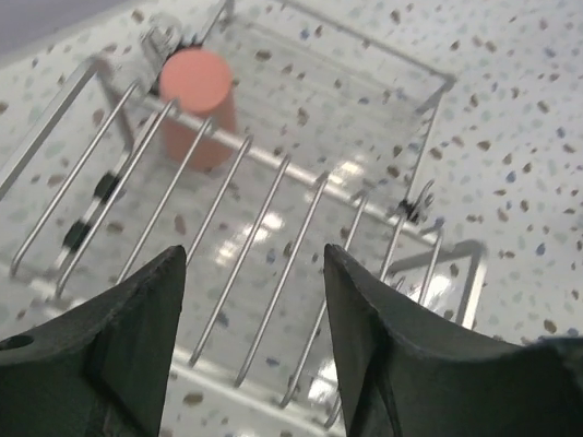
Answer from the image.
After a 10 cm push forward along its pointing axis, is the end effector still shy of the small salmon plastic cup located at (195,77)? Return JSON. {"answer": true}
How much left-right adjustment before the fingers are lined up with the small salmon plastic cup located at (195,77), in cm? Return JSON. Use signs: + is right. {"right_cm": -6.1}
